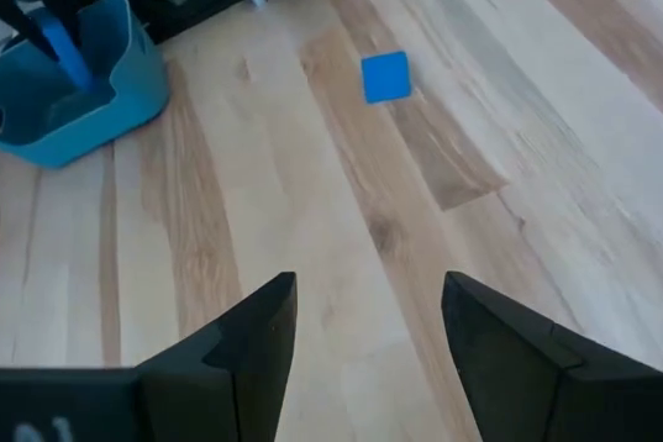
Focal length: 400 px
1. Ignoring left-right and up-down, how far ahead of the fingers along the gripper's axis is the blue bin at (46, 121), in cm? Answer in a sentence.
The fingertips would come level with the blue bin at (46, 121) after a forward move of 29.8 centimeters.
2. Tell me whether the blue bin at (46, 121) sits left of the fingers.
Yes.
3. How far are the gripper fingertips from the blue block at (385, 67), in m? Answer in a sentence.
From the fingertips, the distance to the blue block at (385, 67) comes to 0.207 meters.
